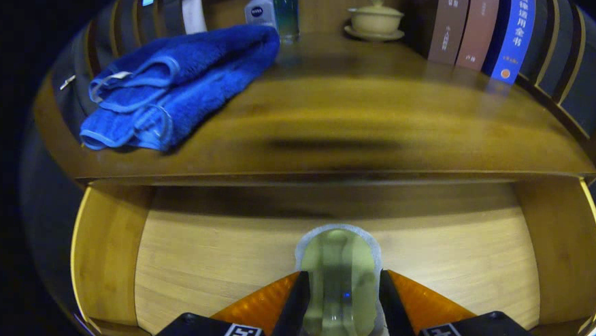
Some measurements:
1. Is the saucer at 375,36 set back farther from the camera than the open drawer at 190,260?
yes
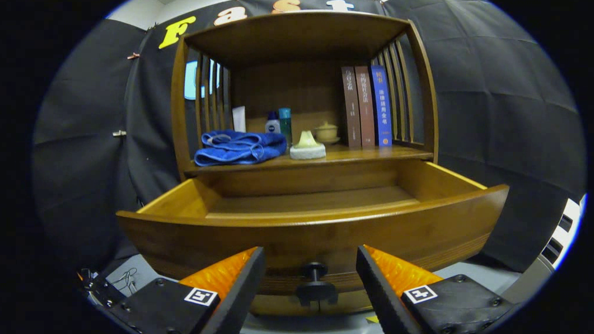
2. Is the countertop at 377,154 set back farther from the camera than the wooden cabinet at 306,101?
no
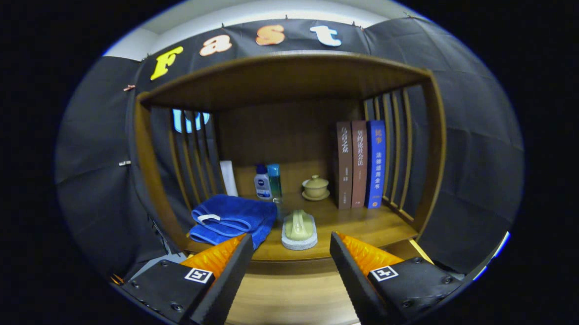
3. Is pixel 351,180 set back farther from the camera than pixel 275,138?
no
